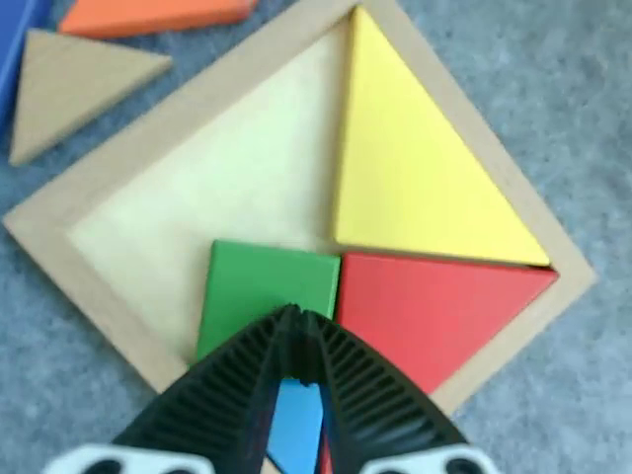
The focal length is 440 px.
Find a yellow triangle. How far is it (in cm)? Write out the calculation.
Location: (415, 189)
Opposite edges: (332, 226), (456, 133)
Apparent size = sqrt((456 - 332)^2 + (226 - 133)^2) = 155 px
Real size ≈ 4.6 cm
Distance from the camera = focal length * real size / apparent size = 440 * 4.6 / 155 = 13.1 cm
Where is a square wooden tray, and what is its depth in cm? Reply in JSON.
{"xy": [69, 268], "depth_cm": 11.1}
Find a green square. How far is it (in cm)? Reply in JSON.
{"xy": [268, 286], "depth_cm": 12.0}
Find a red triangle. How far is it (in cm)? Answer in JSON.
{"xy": [434, 307], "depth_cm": 12.9}
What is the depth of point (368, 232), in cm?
12.6
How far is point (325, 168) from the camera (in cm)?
12.8
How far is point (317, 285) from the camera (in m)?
0.122
